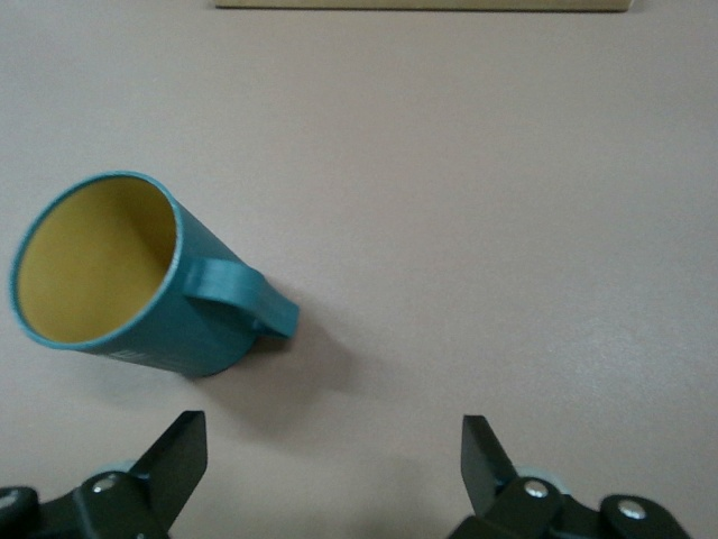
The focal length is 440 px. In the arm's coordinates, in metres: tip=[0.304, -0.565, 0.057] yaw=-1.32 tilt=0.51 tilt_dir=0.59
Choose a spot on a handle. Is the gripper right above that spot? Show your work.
Handle: pixel (226, 281)
Spot straight below the gripper: (366, 442)
Gap right in the picture ~ -0.042 m
Gap up in the picture ~ 0.061 m
Picture right, in the arm's axes = (cos(yaw), sin(yaw)) = (cos(-1.32), sin(-1.32)) = (0.248, -0.969)
Picture up, in the arm's axes = (-sin(yaw), cos(yaw)) = (0.969, 0.248)
Move = gap right * picture right + gap up * picture up = -0.042 * (0.248, -0.969) + 0.061 * (0.969, 0.248) = (0.049, 0.056) m
Goal = tip + move = (0.304, -0.565) + (0.049, 0.056) = (0.353, -0.509) m
Length of the move = sqrt(0.049**2 + 0.056**2) = 0.074 m
Lined up (within 0.02 m)? 0.074 >= 0.02, so no
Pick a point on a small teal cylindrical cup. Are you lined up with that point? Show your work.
Small teal cylindrical cup: pixel (120, 275)
Spot straight below the gripper: (366, 442)
Gap right in the picture ~ -0.125 m
Gap up in the picture ~ 0.086 m
Picture right, in the arm's axes = (cos(yaw), sin(yaw)) = (cos(-1.32), sin(-1.32)) = (0.248, -0.969)
Picture up, in the arm's axes = (-sin(yaw), cos(yaw)) = (0.969, 0.248)
Move = gap right * picture right + gap up * picture up = -0.125 * (0.248, -0.969) + 0.086 * (0.969, 0.248) = (0.052, 0.142) m
Goal = tip + move = (0.304, -0.565) + (0.052, 0.142) = (0.356, -0.423) m
Length of the move = sqrt(0.052**2 + 0.142**2) = 0.151 m
Lined up (within 0.02 m)? 0.151 >= 0.02, so no
